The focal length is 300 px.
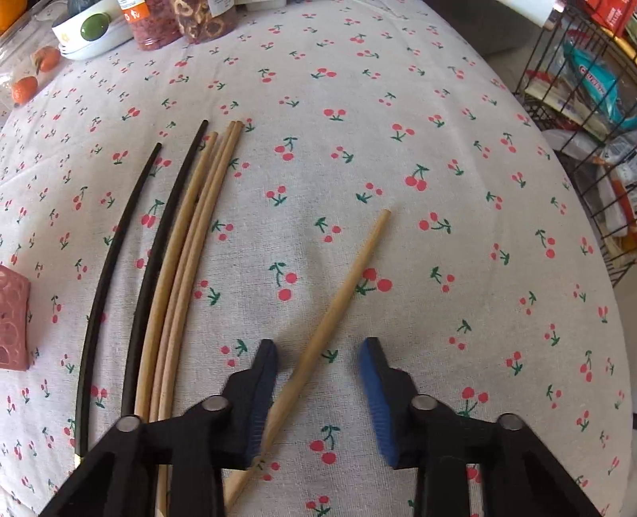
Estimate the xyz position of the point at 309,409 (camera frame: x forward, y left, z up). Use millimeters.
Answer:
(119, 5, -61)

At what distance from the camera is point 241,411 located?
6.4 centimetres

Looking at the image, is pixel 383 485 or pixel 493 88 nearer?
pixel 383 485

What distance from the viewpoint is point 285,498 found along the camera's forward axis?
104 millimetres

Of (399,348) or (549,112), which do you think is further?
(549,112)

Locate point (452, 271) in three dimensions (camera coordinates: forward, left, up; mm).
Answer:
(137, -65, -1)

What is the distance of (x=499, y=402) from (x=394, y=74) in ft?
0.730

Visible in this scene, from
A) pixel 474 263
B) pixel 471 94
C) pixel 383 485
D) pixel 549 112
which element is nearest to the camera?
pixel 383 485

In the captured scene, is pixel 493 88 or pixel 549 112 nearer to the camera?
pixel 493 88

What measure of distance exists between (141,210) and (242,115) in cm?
8.7

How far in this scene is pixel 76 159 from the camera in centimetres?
16.4

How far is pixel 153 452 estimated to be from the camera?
50 millimetres

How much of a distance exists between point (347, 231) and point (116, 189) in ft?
0.492

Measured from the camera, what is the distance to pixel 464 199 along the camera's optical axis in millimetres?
150

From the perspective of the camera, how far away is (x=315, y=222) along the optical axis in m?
0.146

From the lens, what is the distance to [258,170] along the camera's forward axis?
15.6 centimetres

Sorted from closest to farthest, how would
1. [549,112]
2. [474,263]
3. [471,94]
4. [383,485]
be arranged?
[383,485] → [474,263] → [471,94] → [549,112]

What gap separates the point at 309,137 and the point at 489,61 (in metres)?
0.888

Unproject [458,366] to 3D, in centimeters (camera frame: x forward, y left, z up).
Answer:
(12.3, -6.4, -4.6)

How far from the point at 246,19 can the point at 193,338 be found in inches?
11.61

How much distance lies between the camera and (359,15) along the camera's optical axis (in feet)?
0.699

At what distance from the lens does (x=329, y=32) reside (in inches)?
7.90

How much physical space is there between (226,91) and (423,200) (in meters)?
0.154
